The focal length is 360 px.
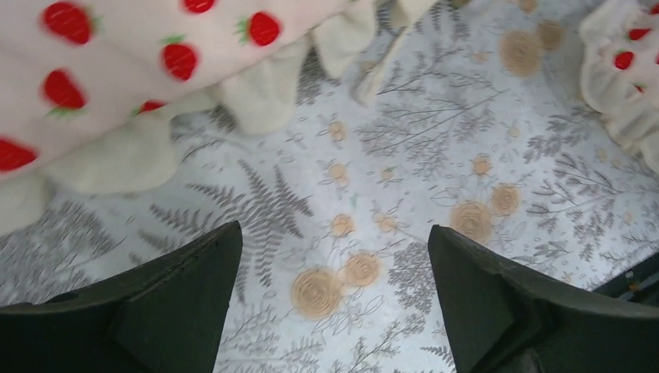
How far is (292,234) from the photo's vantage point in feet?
0.931

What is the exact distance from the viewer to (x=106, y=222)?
0.856ft

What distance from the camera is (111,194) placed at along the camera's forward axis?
0.263m

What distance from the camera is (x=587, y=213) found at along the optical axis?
335mm

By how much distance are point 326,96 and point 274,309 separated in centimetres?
17.6

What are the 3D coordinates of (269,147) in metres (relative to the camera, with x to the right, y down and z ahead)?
(-0.047, -0.031, 0.286)

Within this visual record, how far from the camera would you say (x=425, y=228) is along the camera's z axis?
304 mm

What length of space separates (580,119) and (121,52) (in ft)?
1.260

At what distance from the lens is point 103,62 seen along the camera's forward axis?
148 millimetres

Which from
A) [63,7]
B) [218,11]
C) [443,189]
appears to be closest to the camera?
[63,7]

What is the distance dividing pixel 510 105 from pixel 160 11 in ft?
0.979

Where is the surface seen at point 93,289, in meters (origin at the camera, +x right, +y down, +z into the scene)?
(-0.054, 0.024, 0.083)

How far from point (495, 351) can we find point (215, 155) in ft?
0.789

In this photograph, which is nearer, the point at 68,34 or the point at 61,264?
the point at 68,34

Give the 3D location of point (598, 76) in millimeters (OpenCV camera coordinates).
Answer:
(252, -103, 325)

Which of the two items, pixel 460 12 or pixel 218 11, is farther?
pixel 460 12

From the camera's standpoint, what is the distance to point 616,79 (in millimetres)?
323

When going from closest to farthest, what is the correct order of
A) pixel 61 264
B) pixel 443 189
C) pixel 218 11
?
pixel 218 11 < pixel 61 264 < pixel 443 189

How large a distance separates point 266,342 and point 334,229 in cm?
10.1

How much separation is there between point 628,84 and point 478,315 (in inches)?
13.90

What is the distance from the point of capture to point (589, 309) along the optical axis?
0.202 feet

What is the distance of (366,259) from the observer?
0.292 meters

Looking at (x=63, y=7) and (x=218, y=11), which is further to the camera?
(x=218, y=11)
